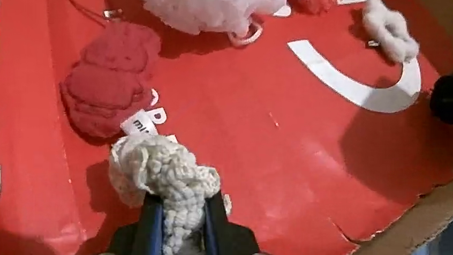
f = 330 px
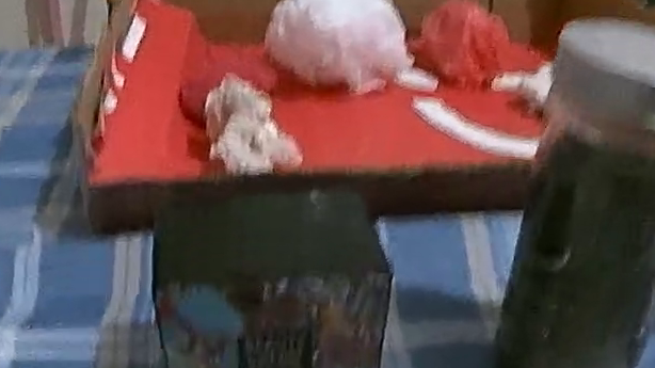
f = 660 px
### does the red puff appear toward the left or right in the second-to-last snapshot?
Left

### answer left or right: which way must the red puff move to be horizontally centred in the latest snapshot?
Left

